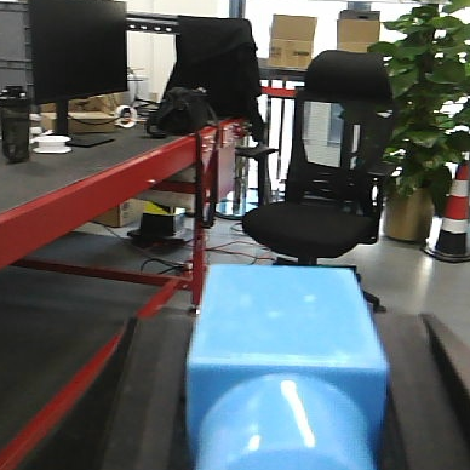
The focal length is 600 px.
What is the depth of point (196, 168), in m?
2.25
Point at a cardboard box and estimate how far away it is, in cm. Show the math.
Pixel: (293, 32)
Edge pixels: (289, 67), (294, 15)
Size in pixels = sqrt((294 - 289)^2 + (67 - 15)^2) = 52 px
Physical size: about 27.5 cm
Distance from the camera = focal length * physical size / size in pixels = 600 * 27.5 / 52 = 317.3 cm
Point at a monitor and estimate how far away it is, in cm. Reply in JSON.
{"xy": [78, 32], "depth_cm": 185.0}
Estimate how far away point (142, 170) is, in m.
1.79
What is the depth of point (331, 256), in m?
2.27
